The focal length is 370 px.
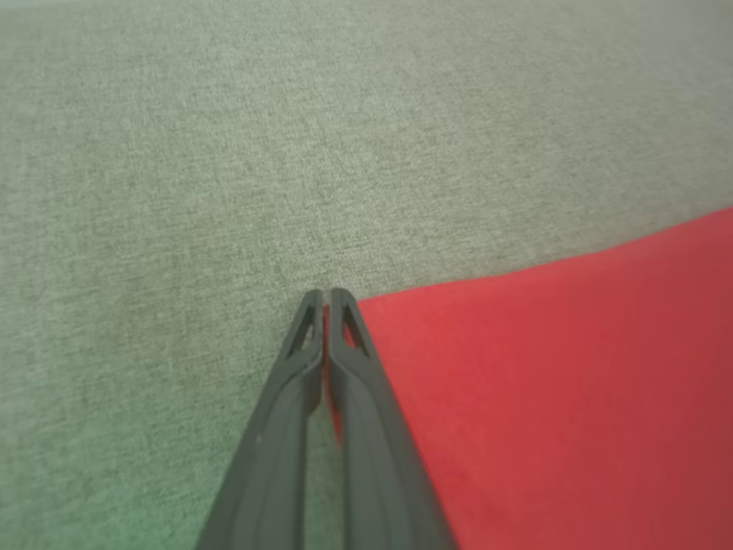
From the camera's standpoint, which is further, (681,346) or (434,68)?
(434,68)

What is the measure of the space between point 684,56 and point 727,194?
10.8 centimetres

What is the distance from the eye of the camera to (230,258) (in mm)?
107

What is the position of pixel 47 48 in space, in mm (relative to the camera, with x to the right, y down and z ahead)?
(-122, -88, 127)

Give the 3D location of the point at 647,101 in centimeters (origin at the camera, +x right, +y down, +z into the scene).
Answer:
(13.8, -8.5, 19.5)

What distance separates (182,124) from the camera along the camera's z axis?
0.123 meters

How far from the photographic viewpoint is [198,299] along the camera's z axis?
100 mm

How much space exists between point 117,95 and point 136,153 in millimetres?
29

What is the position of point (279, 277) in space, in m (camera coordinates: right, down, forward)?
(-0.026, 0.001, 0.109)

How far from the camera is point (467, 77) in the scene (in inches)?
6.65

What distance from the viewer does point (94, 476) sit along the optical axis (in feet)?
0.254

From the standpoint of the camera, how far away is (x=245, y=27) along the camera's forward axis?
156mm

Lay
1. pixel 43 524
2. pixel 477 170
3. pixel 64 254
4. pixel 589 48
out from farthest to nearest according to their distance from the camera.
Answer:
pixel 589 48
pixel 477 170
pixel 64 254
pixel 43 524

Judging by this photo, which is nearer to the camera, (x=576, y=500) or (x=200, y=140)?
(x=576, y=500)

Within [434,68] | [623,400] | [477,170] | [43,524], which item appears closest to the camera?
[43,524]

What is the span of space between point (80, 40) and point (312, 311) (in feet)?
0.480

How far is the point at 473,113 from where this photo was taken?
159 mm

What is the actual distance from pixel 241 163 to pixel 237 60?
53 mm

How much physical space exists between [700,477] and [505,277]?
0.080 m

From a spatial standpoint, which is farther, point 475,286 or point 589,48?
point 589,48

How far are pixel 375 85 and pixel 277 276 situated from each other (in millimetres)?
94

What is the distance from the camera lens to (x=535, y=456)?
10.3 centimetres

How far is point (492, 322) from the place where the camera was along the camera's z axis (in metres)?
0.118
